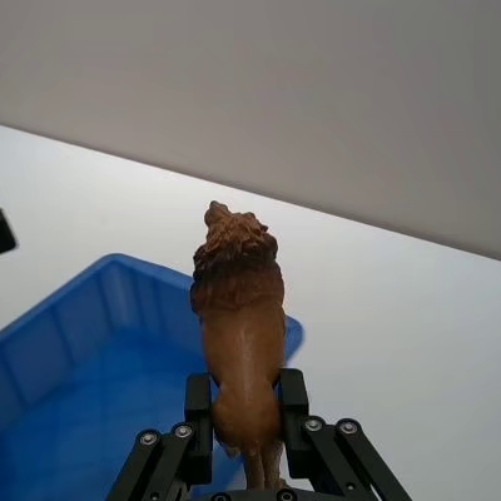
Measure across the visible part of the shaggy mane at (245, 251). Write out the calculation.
True span: about 2.9 cm
Edges: (195, 258), (277, 248)
Apparent span = sqrt((277 - 195)^2 + (258 - 248)^2) = 83 px
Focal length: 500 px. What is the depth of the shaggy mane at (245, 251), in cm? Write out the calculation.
Depth = focal length * true span / apparent span = 500 * 2.9 / 83 = 17.5 cm
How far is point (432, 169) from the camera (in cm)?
48.7
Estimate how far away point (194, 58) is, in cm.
56.7
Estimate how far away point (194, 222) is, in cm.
56.7
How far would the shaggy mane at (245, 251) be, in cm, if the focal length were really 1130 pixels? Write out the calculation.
Depth = focal length * true span / apparent span = 1130 * 2.9 / 83 = 39.5 cm
